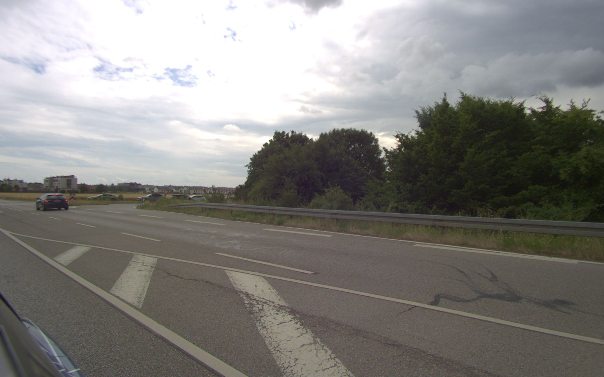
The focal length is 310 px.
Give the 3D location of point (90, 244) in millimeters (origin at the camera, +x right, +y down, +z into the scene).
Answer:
(-5927, 1609, 9008)

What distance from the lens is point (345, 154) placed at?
3302 centimetres

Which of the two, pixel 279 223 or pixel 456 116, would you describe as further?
pixel 456 116

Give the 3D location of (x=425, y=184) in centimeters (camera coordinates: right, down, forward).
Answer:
(613, -13, 1501)

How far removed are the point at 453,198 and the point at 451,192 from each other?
3.02ft

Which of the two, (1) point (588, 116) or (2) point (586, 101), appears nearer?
(1) point (588, 116)

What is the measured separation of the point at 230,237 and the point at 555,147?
14.2 meters

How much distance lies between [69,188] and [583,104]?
45021 mm

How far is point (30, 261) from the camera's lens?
22.4 ft

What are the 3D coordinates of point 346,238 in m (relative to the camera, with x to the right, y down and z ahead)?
(1.48, 1.50, 9.43)

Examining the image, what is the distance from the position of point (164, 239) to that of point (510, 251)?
9452 mm

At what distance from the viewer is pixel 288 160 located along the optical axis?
23444 mm

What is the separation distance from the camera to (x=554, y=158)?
1300 centimetres

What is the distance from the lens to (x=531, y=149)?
14.9m

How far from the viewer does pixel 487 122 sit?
49.4 feet

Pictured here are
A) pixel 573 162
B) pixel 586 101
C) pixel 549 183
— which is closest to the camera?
pixel 573 162

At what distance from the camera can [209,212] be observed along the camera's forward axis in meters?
19.8

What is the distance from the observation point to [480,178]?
13.8 metres

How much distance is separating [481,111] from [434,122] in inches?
93.2

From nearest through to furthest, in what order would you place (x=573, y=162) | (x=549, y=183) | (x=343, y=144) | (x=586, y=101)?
(x=573, y=162) → (x=549, y=183) → (x=586, y=101) → (x=343, y=144)

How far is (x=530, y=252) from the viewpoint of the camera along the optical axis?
23.1ft

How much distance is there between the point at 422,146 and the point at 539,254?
397 inches

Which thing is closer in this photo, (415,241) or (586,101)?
(415,241)
